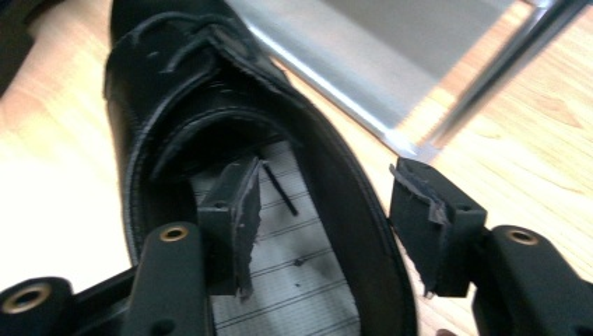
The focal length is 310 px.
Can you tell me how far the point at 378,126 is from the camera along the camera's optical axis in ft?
0.688

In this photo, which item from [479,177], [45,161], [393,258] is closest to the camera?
[393,258]

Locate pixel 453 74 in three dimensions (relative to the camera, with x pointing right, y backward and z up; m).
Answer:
(0.131, -0.251, 0.077)

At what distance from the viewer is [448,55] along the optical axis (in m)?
0.258

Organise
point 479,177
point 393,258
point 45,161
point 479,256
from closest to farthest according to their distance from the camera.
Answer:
point 479,256, point 393,258, point 45,161, point 479,177

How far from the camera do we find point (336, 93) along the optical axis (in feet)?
0.719

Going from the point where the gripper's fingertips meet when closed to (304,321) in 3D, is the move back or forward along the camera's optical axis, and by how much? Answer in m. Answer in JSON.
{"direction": "forward", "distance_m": 0.044}

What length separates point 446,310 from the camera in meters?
0.169

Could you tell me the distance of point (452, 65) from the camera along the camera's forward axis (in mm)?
253

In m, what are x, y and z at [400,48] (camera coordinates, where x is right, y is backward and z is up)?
(0.088, -0.254, 0.100)

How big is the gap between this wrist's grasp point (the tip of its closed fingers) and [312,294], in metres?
0.080

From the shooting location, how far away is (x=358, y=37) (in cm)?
25.5

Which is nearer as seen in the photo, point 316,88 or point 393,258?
point 393,258

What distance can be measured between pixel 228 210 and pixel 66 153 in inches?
6.65

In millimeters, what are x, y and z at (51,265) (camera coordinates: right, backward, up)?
(-127, -157, -51)

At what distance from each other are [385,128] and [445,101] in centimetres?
6.8

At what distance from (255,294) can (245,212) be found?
9.6 centimetres

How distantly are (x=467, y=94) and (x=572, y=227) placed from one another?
0.138m

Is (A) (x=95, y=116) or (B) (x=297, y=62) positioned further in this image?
(B) (x=297, y=62)

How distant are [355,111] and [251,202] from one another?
5.77 inches

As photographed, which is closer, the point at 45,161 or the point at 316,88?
the point at 45,161

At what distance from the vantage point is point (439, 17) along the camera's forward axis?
279mm

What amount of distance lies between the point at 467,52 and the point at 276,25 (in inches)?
6.62

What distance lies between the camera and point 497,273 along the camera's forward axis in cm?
6.1

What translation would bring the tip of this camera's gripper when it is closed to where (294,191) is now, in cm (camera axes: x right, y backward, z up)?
(-1.0, -7.4, -0.8)

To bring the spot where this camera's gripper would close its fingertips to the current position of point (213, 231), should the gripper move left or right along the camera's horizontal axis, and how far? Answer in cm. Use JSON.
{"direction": "left", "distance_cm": 2.8}

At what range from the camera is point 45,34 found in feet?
0.726
